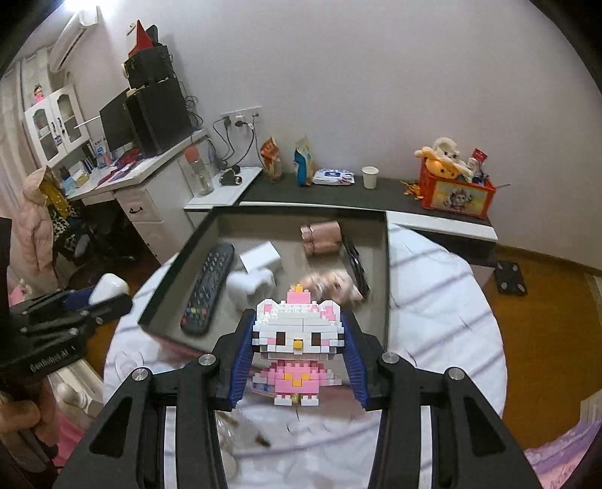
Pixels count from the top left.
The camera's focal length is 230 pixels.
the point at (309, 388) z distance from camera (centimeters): 10.0
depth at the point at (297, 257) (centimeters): 34.0
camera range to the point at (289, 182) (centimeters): 112.8
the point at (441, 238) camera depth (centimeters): 79.2
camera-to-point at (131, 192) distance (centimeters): 85.1
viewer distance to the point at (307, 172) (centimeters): 103.5
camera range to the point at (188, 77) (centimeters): 88.0
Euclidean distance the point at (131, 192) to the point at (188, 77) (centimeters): 70.9
